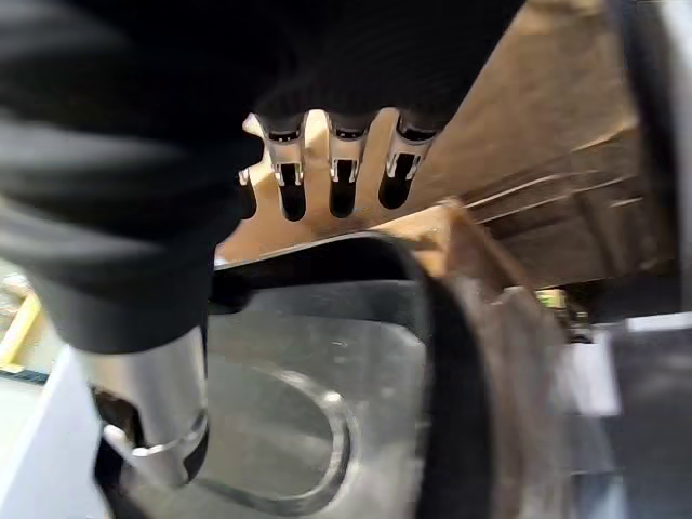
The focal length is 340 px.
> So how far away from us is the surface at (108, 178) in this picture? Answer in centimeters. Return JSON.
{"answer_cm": 4.4}
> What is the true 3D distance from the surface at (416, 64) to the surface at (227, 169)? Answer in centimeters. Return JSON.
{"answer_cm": 4.1}
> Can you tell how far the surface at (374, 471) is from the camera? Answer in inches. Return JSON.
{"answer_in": 5.6}
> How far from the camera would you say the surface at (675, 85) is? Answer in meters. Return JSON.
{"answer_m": 0.118}
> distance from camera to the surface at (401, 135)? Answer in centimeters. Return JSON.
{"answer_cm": 11.7}
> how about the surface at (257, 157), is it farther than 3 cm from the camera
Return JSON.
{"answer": true}
